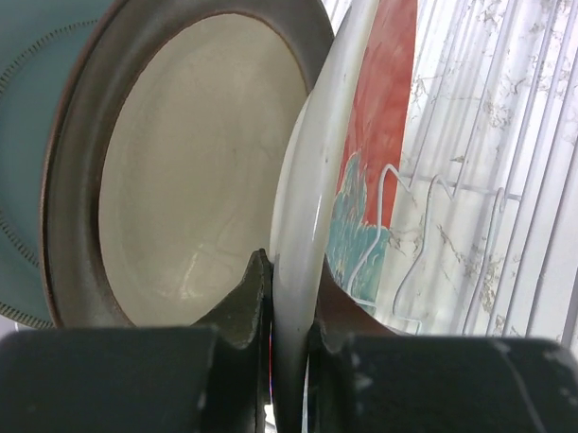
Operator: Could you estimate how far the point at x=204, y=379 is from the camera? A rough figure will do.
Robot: 4 cm or so.
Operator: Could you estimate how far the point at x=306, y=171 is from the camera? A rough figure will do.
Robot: 9 cm or so.
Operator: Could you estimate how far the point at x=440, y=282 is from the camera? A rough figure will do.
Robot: 27 cm or so.
